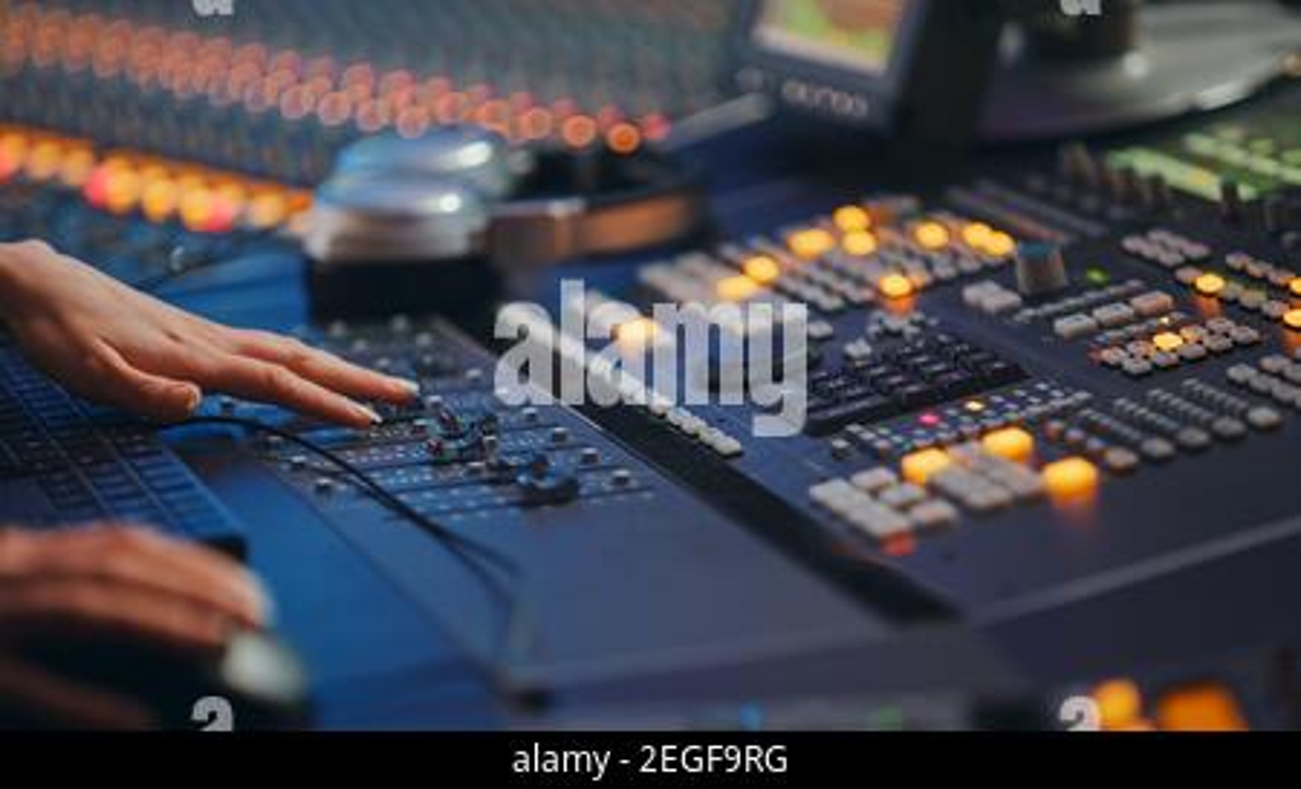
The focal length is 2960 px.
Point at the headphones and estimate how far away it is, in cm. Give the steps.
Position in the image: (492, 203)
Endpoints: (313, 209), (701, 197)
Apparent size = √((701 − 313)² + (209 − 197)²) = 388 px
True size ≈ 19.0 cm
Distance = focal length × true size ÷ apparent size = 2960 × 19.0 ÷ 388 = 144.9 cm
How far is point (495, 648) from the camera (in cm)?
107.0
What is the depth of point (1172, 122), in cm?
152.8
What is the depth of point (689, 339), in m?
1.325
